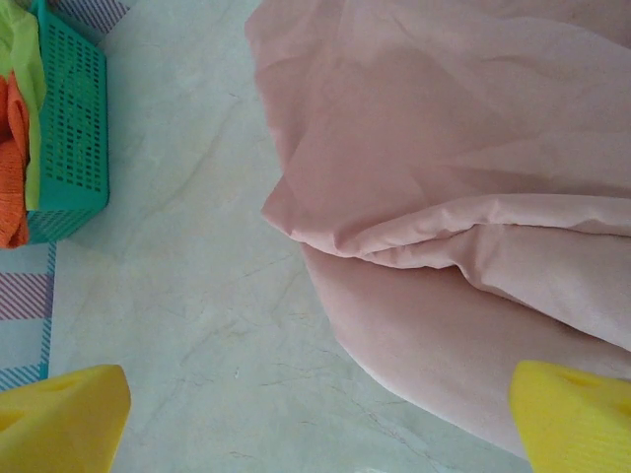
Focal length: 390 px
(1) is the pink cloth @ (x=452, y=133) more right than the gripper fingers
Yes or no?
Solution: yes
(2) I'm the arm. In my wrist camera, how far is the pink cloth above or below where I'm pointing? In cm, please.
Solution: 2.6 centimetres up
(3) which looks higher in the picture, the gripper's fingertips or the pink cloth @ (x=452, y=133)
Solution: the pink cloth @ (x=452, y=133)
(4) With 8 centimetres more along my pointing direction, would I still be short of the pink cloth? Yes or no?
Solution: yes
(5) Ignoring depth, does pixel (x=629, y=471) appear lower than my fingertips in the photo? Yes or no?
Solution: yes
